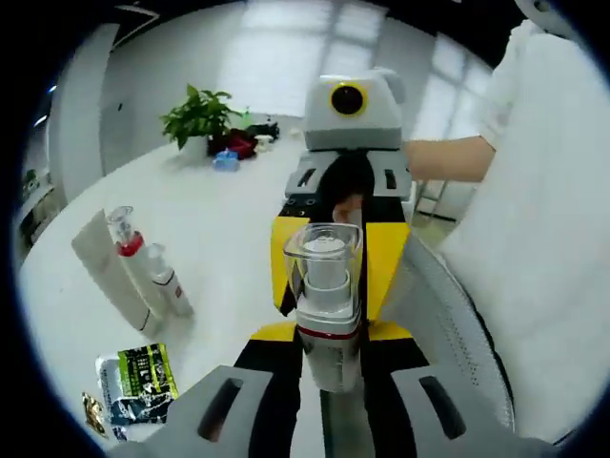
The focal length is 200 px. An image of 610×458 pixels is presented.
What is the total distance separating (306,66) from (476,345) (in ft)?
7.783

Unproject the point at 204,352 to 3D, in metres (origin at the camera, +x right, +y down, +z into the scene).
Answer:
(-0.160, 0.156, 0.199)

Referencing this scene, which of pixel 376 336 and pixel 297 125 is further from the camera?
pixel 297 125

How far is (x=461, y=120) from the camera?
177.9 cm

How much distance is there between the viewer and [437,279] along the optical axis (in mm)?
186

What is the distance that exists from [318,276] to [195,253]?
1.210 feet

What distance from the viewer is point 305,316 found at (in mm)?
76

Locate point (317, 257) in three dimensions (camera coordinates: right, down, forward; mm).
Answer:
(-2, 8, 69)

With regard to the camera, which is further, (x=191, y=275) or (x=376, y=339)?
(x=191, y=275)

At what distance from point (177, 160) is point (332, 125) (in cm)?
100.2

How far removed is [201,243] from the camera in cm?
36.4

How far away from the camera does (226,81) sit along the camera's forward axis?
59.06 inches

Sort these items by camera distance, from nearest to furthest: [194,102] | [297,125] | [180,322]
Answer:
[180,322], [194,102], [297,125]

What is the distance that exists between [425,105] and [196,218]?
244.7 centimetres

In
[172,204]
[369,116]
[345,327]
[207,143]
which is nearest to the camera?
[345,327]

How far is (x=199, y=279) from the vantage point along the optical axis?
0.295 metres

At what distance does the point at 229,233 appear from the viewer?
1.343ft

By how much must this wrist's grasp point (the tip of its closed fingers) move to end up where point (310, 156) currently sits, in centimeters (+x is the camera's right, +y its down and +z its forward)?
(-0.9, -11.4, 2.9)

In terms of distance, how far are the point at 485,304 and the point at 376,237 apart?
0.132 metres

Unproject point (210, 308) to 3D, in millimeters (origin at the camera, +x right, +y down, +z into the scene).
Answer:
(-174, 112, 257)

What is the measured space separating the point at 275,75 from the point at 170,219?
6.606ft

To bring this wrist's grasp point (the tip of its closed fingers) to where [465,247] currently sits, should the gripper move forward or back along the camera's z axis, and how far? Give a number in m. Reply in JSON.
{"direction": "forward", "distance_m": 0.042}

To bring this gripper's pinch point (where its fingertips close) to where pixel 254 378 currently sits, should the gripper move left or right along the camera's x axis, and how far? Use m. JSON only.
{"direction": "left", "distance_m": 0.023}

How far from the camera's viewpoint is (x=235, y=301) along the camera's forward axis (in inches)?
11.02

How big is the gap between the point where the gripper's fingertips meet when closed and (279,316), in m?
0.181

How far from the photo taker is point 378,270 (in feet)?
0.289

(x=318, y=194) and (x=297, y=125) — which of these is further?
(x=297, y=125)
